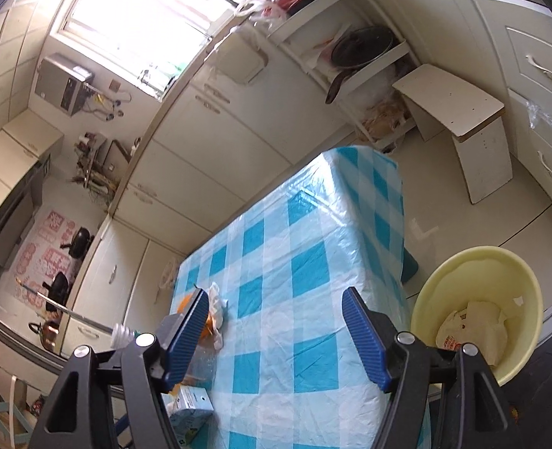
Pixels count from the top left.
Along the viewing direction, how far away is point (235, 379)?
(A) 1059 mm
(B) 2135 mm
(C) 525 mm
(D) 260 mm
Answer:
D
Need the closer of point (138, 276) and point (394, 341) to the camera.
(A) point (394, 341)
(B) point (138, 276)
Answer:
A
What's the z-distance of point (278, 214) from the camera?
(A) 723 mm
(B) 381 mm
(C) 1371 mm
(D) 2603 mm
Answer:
B
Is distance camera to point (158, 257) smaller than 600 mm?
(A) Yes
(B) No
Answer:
B
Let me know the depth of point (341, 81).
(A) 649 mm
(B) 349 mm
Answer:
A
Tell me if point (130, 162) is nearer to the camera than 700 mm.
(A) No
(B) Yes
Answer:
A
